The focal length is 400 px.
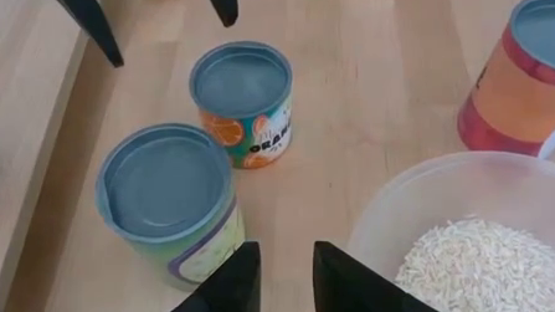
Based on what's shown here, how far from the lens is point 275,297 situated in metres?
0.234

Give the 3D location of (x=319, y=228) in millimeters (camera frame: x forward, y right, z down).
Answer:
(259, 27, 47)

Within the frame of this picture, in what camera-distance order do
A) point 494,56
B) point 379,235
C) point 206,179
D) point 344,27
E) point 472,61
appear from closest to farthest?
point 206,179 → point 379,235 → point 494,56 → point 472,61 → point 344,27

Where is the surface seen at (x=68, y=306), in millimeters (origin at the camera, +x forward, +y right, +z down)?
(233, -130, 93)

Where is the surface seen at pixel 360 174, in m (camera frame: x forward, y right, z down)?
(0.280, 0.056, 0.013)

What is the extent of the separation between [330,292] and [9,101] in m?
0.279

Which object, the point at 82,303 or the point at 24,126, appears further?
the point at 24,126

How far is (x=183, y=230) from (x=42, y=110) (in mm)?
158

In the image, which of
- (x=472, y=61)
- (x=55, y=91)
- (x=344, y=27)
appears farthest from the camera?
(x=344, y=27)

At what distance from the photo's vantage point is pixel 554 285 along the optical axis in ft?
0.728

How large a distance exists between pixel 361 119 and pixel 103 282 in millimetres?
212

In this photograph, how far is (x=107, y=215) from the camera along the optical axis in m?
0.176

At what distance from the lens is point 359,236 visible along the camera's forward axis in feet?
0.686

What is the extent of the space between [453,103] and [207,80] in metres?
0.182

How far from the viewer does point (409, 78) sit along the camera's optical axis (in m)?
0.327

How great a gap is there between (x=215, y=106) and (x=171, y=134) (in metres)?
0.051

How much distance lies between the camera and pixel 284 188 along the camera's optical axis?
27.6 centimetres

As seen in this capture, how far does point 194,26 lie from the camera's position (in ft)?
1.217

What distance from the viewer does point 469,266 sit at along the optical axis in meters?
0.230

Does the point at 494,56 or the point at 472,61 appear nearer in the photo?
the point at 494,56

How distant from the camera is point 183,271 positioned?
0.206 meters

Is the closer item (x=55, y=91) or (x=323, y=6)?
(x=55, y=91)

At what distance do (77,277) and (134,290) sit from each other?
40 mm
